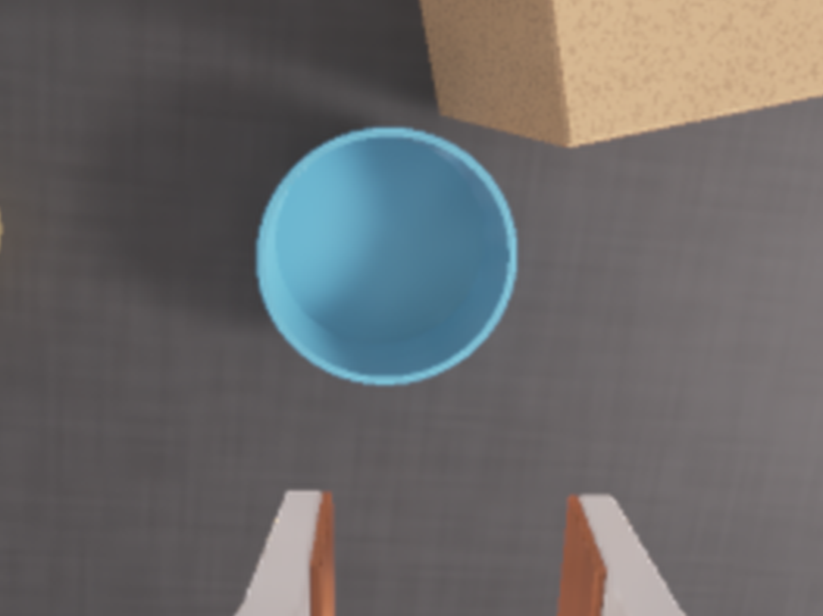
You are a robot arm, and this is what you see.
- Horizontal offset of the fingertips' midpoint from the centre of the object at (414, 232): 2 cm
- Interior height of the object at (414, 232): 3 cm
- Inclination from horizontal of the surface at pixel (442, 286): 0 deg
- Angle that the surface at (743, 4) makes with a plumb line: 90 deg
